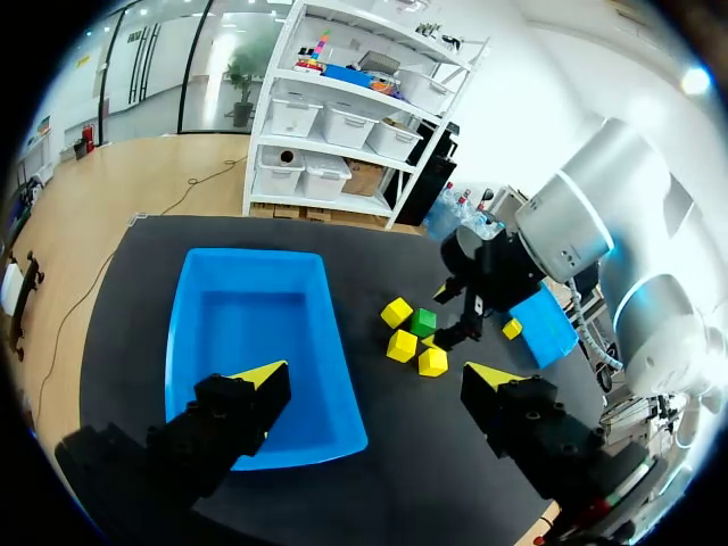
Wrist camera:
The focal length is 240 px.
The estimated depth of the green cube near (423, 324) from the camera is 35 centimetres.
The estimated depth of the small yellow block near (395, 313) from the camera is 34 centimetres.
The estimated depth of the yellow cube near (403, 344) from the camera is 31 centimetres.
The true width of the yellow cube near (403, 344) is 4 centimetres.
